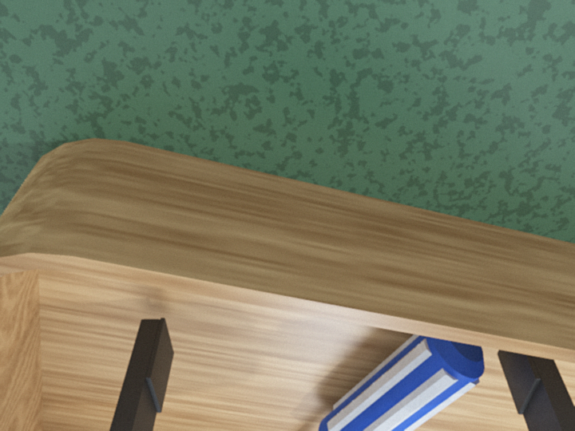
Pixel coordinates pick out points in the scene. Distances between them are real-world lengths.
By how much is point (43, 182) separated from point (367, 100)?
0.067 meters

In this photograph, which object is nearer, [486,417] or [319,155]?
[319,155]

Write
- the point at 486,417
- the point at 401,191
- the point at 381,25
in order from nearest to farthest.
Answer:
the point at 381,25
the point at 401,191
the point at 486,417

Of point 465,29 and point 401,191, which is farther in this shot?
point 401,191

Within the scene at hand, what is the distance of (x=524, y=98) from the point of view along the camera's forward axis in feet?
0.350

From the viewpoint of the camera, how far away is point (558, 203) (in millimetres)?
124

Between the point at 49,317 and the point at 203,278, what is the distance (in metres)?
0.078

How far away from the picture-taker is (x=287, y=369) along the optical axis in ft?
0.528

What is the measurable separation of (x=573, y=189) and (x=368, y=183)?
1.88 inches

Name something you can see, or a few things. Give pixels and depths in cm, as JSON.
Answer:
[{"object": "screwdriver", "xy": [408, 386], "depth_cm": 14.0}]

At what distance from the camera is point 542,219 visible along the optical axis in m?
0.127

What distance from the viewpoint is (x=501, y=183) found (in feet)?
0.394

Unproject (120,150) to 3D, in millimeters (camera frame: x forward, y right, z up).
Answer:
(110, -35, 14)

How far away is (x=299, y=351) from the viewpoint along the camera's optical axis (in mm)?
155

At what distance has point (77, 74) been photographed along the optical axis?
0.103 m

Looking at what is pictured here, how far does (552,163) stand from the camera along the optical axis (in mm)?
117

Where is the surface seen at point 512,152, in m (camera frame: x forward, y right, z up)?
(0.115, 0.050, 0.014)
